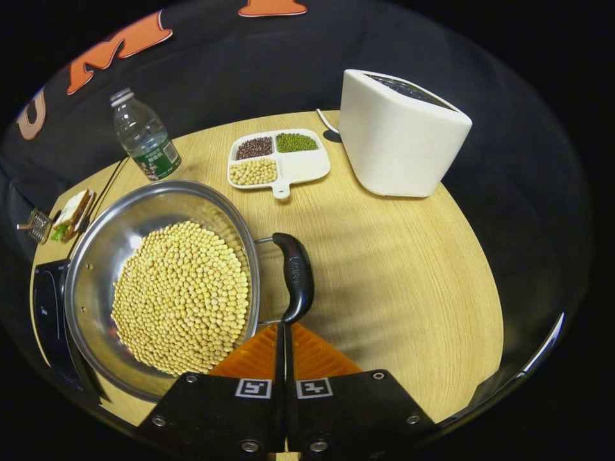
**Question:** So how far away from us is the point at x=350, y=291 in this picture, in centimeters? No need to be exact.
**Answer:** 20

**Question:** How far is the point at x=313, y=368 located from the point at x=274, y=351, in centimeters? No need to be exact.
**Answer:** 3

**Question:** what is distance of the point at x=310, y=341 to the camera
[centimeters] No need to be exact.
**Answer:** 11

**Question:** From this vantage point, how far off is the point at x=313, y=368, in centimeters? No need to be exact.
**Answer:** 8

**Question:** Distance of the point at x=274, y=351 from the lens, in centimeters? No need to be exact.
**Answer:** 9

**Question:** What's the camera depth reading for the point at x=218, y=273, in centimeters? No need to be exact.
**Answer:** 20

